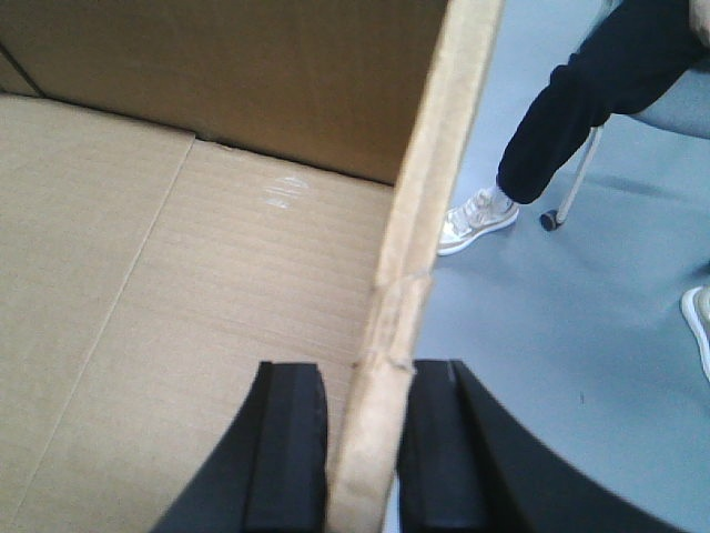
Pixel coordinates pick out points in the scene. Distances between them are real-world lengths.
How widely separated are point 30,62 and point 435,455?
0.350 meters

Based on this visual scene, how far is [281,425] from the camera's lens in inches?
3.42

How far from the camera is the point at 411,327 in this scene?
0.101 meters

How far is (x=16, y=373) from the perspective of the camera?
29.4 centimetres

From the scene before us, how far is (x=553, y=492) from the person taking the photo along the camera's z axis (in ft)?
0.224

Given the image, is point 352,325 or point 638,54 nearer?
point 352,325

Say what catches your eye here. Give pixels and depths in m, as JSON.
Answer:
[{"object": "box floor", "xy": [165, 300], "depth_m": 0.299}]

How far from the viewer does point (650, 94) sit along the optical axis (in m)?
0.910

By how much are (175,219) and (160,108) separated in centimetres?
7.1

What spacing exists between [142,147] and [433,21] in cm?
20.9

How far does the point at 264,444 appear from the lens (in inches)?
3.27

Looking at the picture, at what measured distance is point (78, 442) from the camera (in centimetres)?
27.0

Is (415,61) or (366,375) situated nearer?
(366,375)

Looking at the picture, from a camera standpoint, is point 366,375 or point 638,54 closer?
point 366,375

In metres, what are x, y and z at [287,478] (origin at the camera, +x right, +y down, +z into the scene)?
(-0.009, 0.032, 0.077)

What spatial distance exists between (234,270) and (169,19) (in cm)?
12.9

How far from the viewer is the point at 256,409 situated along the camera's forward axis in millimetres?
92

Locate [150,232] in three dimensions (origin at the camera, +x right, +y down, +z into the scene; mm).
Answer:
(-116, -8, 313)
